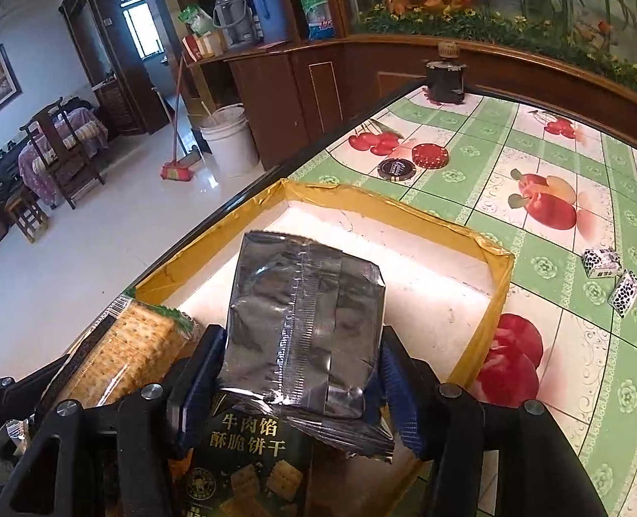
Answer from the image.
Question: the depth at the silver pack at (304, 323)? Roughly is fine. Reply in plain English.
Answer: Looks like 0.1 m.

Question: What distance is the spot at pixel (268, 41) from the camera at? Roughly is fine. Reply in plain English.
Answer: 1.2 m or so.

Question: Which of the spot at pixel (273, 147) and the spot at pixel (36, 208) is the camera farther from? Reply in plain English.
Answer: The spot at pixel (36, 208) sits farther back.

